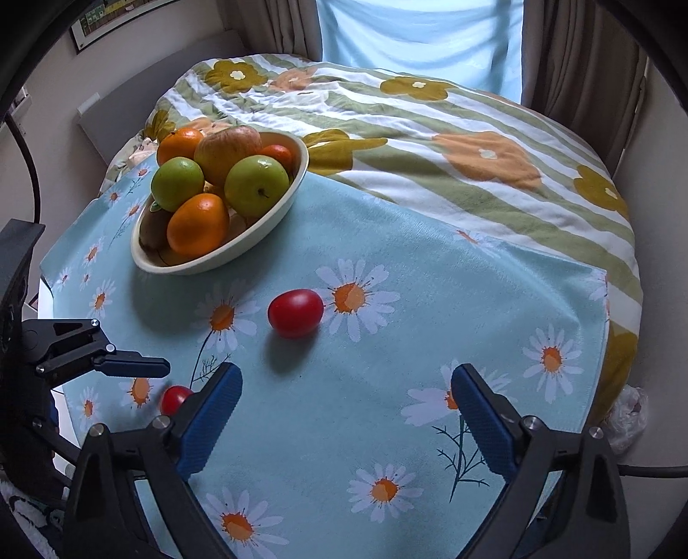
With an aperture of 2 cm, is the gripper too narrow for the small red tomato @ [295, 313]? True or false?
True
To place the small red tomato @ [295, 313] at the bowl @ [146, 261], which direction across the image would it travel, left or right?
Left
